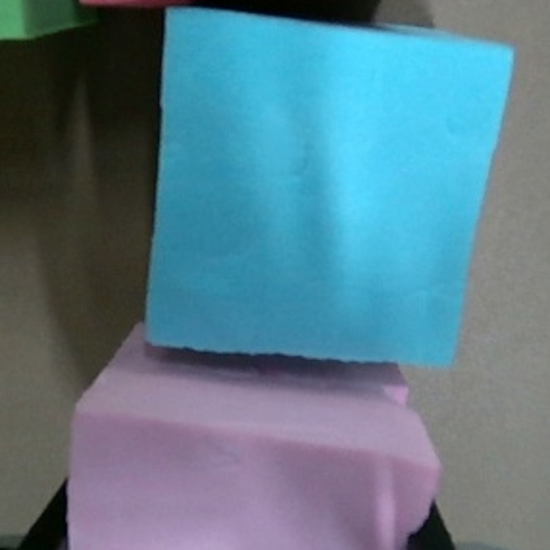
* **the blue block_width:** 57 millimetres
